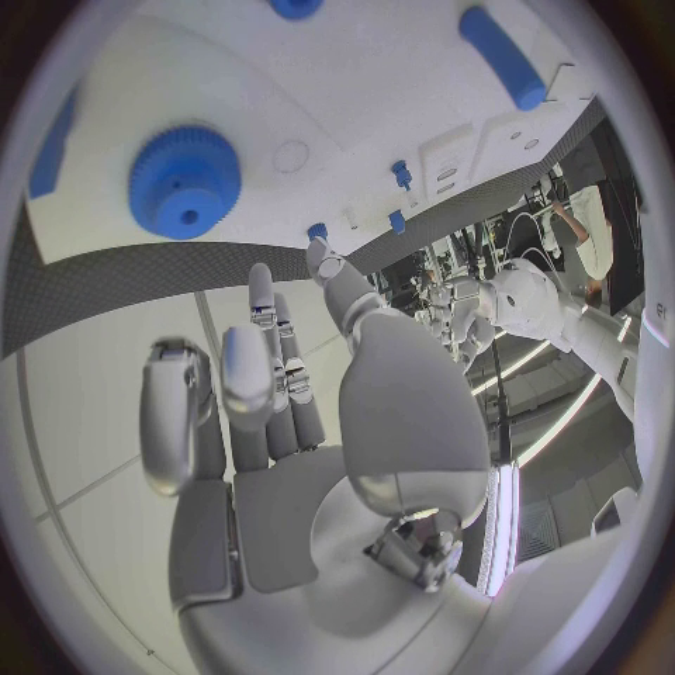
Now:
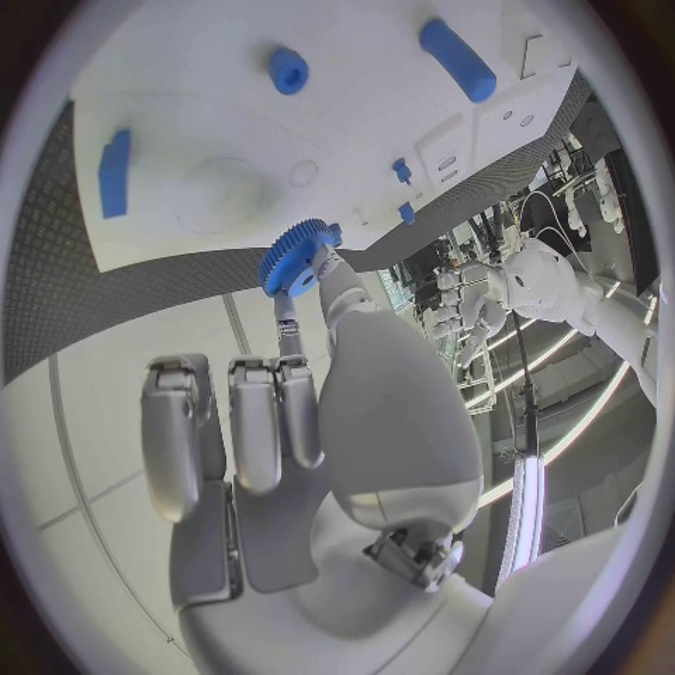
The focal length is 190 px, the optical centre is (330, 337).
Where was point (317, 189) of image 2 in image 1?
[306, 179]
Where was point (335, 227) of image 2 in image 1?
[321, 227]
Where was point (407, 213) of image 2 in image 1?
[397, 221]
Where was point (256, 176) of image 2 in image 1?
[233, 151]
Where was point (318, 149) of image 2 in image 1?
[314, 129]
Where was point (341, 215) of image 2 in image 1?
[328, 215]
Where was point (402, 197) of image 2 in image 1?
[396, 203]
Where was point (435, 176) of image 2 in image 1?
[432, 186]
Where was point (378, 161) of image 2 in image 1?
[379, 158]
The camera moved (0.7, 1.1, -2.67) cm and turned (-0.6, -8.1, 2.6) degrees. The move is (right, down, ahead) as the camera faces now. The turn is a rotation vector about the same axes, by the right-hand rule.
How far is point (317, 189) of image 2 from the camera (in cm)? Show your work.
In image 1: (306, 179)
Lens distortion: too large to triangulate
Depth by eye: about 15.1 cm
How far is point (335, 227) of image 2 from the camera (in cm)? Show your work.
In image 1: (321, 227)
Lens distortion: too large to triangulate
Depth by eye: about 22.1 cm
